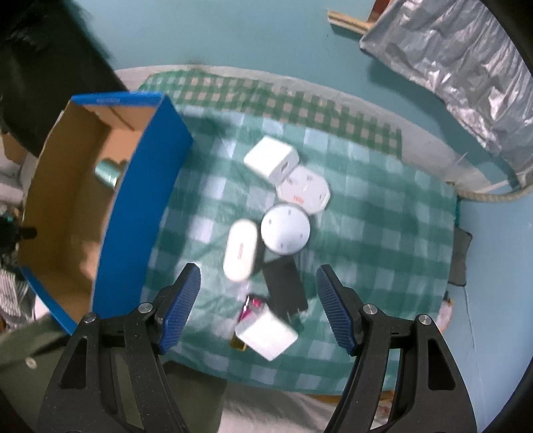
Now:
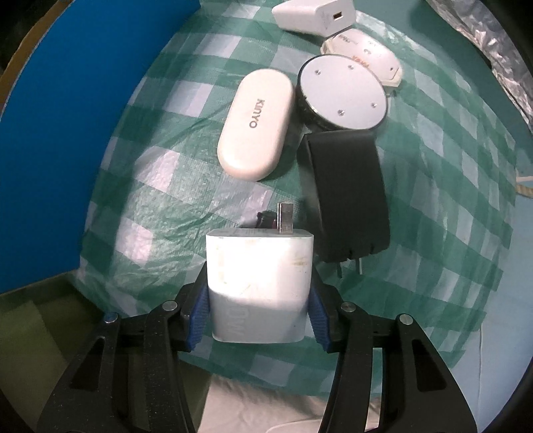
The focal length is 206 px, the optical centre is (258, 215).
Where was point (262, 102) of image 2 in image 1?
[242, 245]
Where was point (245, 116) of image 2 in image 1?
[234, 253]
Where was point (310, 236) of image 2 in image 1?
[268, 307]
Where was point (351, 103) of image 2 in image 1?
[288, 238]
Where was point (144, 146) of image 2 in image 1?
[179, 257]
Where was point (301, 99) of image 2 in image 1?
[261, 239]
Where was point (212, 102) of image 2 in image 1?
[214, 233]
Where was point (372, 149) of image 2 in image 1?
[295, 266]
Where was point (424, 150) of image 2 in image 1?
[344, 242]
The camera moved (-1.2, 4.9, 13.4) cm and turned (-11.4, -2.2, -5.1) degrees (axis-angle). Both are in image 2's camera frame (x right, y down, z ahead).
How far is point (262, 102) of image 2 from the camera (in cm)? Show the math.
In image 1: (242, 245)
Lens distortion: too large to triangulate
Estimated depth ≈ 10.4 cm
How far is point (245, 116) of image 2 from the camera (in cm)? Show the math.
In image 1: (234, 253)
Lens distortion: too large to triangulate
Estimated depth ≈ 10.5 cm
